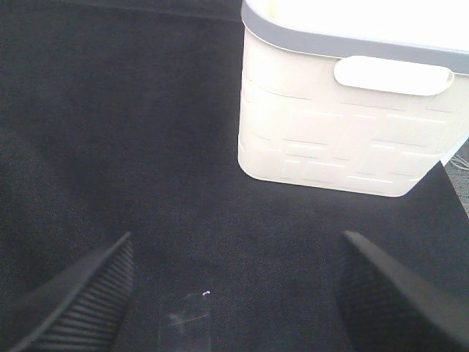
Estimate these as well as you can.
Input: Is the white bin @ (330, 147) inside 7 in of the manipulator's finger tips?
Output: No.
